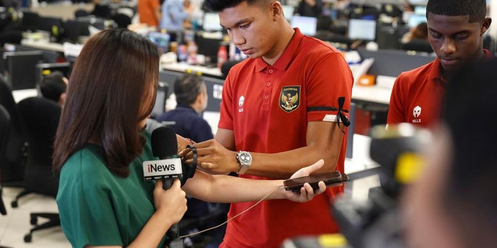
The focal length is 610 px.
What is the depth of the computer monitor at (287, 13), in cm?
1191.4
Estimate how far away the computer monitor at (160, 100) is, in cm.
508.6
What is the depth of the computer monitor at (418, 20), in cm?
1078.1
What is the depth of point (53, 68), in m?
6.00
